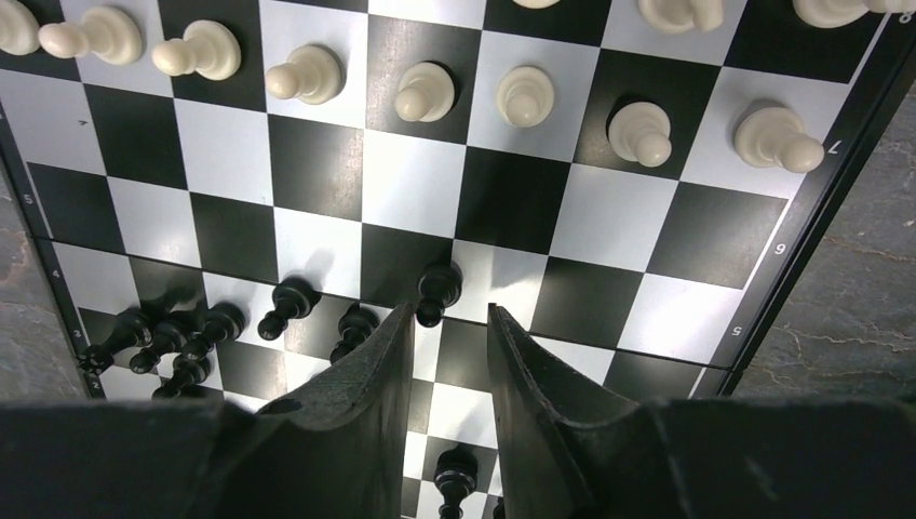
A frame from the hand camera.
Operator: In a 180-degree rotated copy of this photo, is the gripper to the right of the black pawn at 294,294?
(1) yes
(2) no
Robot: (2) no
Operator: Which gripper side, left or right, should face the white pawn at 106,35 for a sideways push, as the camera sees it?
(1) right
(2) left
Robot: (2) left
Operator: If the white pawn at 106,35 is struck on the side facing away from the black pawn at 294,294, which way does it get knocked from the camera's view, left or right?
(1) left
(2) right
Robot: (2) right
